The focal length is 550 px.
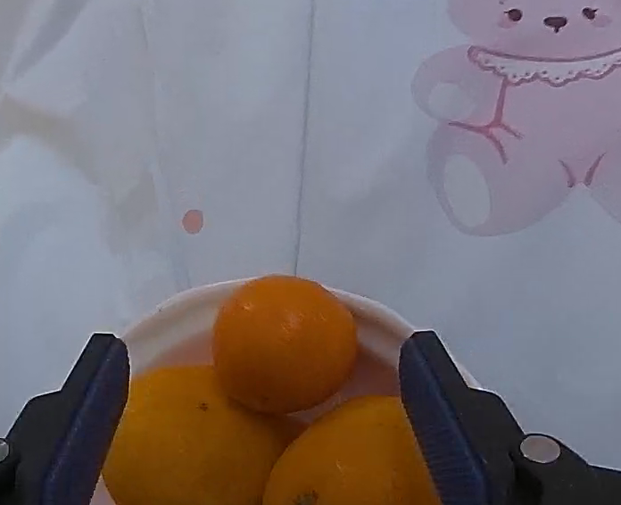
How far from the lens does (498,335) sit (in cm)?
15.9

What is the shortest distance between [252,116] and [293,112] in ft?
0.062

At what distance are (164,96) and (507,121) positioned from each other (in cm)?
15.7

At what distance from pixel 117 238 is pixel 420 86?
0.150 m

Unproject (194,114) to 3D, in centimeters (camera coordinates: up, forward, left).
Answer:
(6.1, 23.5, 5.1)

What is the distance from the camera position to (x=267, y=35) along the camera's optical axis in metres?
0.226

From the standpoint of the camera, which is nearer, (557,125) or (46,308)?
(557,125)

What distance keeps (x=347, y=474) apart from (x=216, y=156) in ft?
0.474

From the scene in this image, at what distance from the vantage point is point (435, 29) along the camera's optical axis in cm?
19.0

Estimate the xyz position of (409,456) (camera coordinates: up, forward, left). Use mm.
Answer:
(-51, 129, -25)

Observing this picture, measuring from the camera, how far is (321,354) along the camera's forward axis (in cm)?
15.0

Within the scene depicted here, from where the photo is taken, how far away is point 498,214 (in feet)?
0.550

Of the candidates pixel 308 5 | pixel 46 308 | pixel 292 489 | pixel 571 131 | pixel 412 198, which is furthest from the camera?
pixel 46 308

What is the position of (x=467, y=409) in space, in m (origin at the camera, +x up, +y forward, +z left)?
(-0.027, 0.088, -0.027)

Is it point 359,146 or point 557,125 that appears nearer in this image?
point 557,125

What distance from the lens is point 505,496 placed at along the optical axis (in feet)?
0.229

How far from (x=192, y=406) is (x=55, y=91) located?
20.3cm

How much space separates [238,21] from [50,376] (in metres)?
0.190

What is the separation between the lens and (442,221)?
176mm

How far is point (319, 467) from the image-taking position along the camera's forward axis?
13.3 centimetres

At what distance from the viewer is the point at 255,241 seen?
20.9cm

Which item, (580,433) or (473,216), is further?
(473,216)

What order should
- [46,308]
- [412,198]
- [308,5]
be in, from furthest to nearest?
[46,308] > [308,5] > [412,198]
